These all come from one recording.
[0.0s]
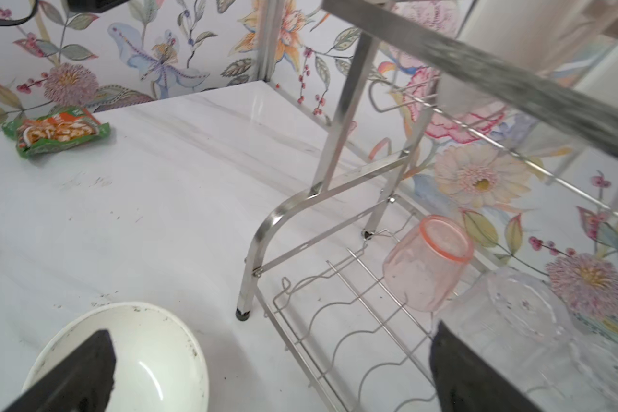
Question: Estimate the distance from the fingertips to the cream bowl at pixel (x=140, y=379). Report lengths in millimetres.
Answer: 234 mm.

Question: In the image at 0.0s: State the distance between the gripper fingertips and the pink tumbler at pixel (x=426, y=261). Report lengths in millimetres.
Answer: 290 mm.

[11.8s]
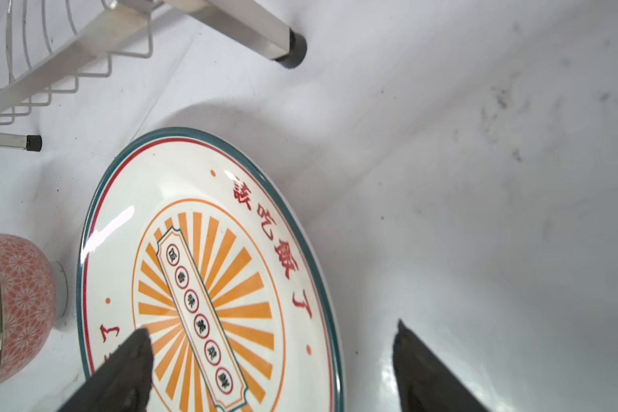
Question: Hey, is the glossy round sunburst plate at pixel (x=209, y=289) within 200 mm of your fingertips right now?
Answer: Yep.

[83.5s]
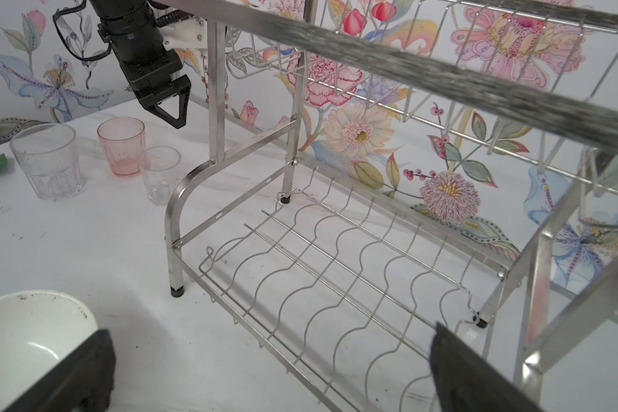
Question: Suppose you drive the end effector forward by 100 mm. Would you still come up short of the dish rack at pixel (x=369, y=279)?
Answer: Yep.

